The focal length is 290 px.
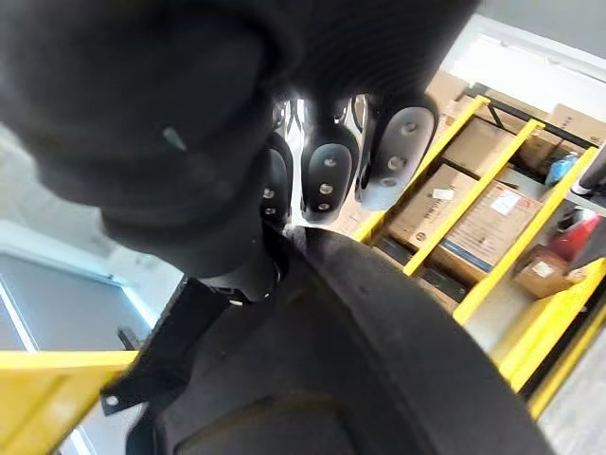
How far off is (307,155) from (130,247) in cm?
5.9

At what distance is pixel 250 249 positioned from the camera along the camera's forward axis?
8.7 cm

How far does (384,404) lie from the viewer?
0.072 metres

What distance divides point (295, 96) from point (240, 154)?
2.3 cm

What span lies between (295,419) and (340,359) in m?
0.024

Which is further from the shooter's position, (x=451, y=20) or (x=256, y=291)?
(x=256, y=291)

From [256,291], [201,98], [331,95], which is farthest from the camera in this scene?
[256,291]

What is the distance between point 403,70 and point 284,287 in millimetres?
71

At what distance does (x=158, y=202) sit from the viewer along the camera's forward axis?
0.206 feet

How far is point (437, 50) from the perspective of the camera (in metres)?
0.065

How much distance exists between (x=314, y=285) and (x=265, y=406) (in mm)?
42

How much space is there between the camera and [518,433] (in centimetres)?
7.3

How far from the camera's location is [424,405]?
70mm

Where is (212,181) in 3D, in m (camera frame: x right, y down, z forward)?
(-0.018, -0.013, 0.064)

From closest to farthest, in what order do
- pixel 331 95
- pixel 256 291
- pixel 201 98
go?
pixel 201 98 < pixel 331 95 < pixel 256 291

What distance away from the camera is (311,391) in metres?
0.084

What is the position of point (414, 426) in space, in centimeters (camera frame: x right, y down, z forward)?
(2.8, 4.4, 6.7)

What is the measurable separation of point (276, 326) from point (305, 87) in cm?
7.3

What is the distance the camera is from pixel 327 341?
0.087m

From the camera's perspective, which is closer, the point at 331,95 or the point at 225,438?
the point at 331,95

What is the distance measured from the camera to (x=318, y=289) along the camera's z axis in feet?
0.305

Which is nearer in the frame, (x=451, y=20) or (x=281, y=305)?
(x=451, y=20)

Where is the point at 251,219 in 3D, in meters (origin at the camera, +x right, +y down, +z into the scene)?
(-0.012, -0.006, 0.080)
